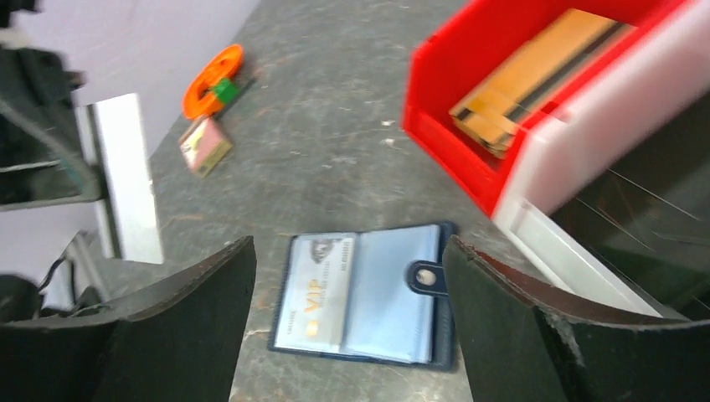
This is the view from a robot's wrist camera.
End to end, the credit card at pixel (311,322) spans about 0.092 m.
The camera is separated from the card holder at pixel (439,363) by 0.227 m.
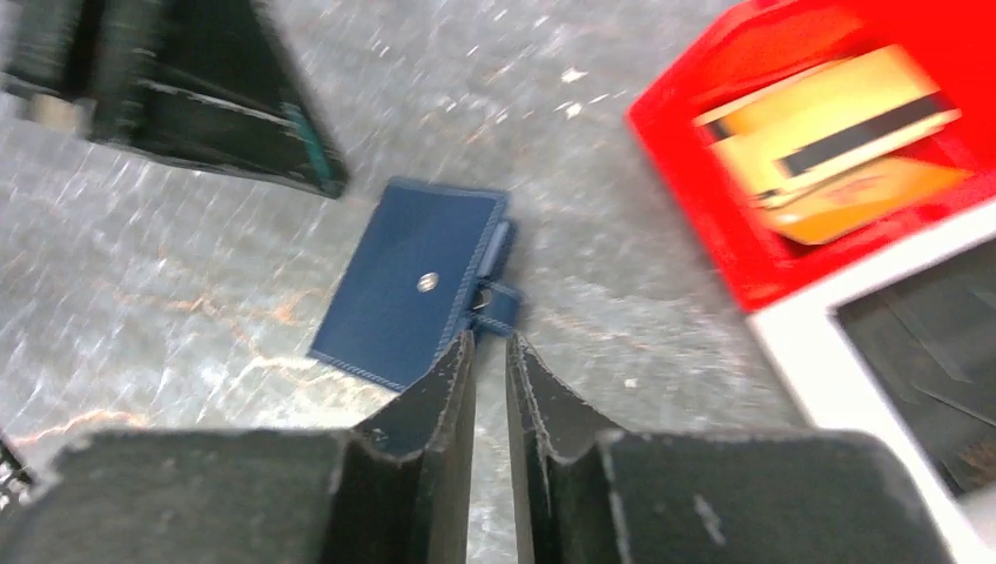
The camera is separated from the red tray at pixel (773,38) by 0.240 m.
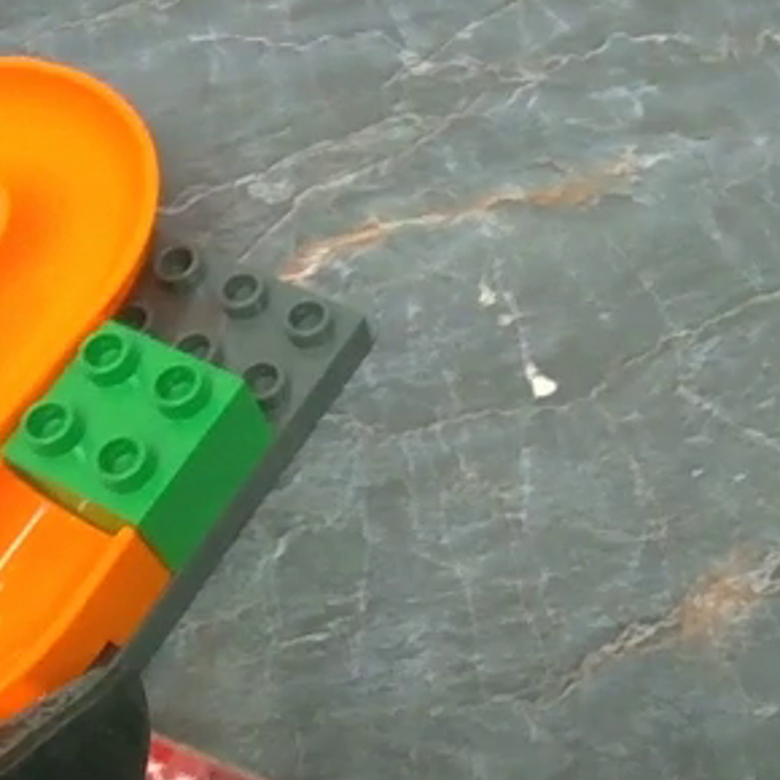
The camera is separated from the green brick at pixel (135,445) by 0.192 m.
